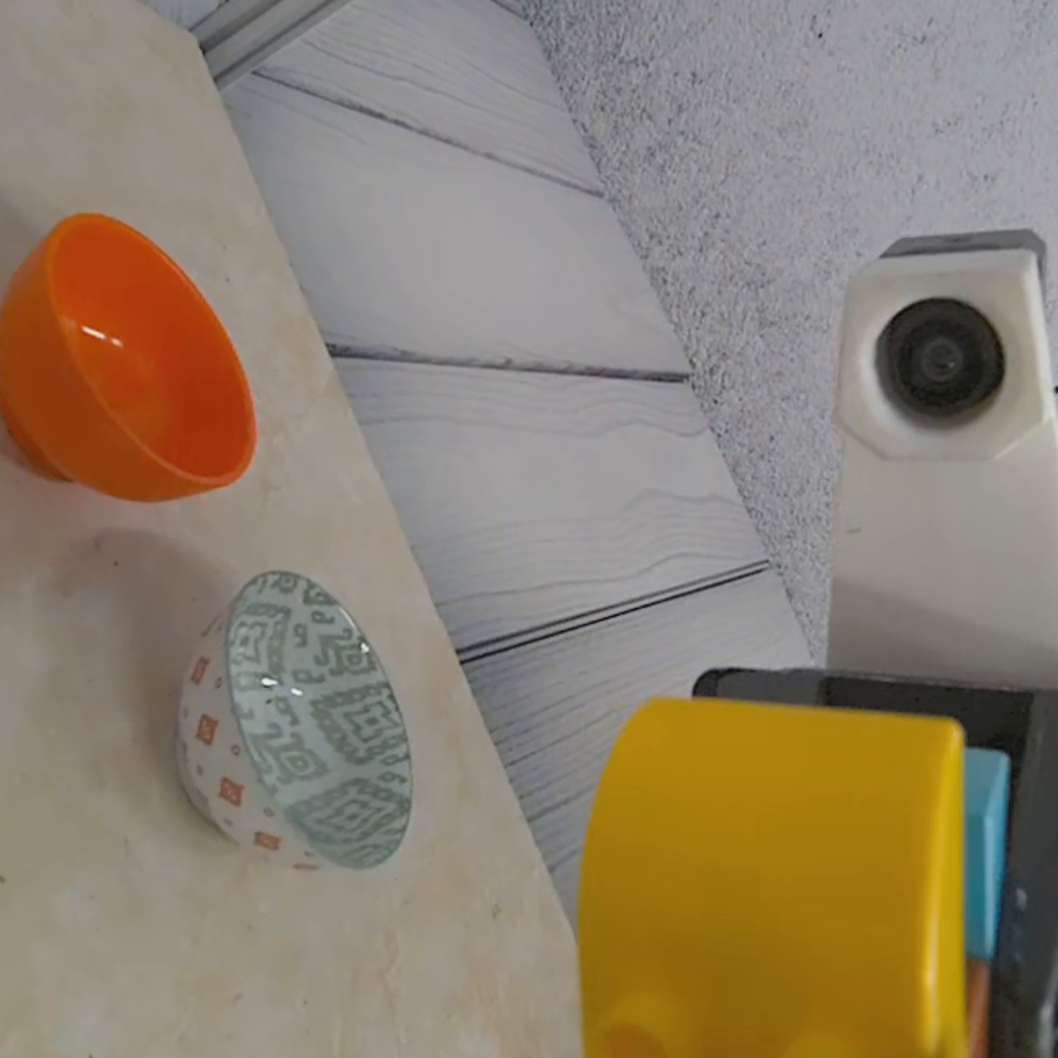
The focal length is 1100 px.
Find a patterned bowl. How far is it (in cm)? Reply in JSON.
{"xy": [290, 716], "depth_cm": 47.3}
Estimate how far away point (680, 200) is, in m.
0.732
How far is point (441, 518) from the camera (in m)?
0.741
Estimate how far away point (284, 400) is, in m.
0.629
